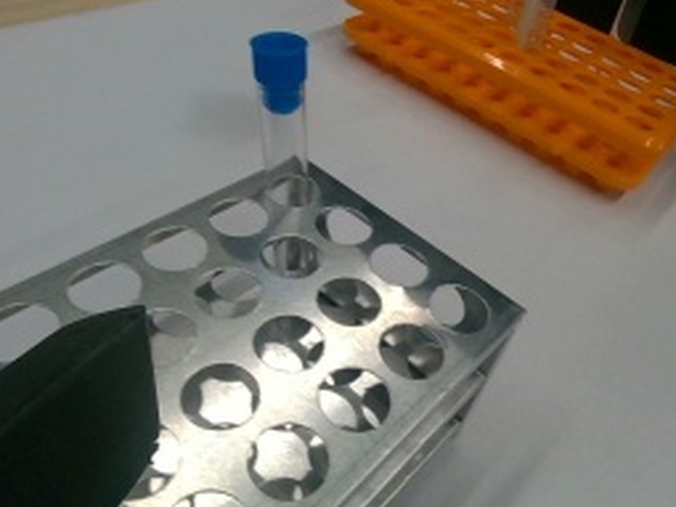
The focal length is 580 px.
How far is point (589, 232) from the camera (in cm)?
33.6
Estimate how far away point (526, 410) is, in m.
0.243
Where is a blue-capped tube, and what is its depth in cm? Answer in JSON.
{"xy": [277, 46], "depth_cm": 16.3}
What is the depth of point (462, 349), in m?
0.162
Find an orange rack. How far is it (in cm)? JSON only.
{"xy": [595, 104], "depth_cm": 34.1}
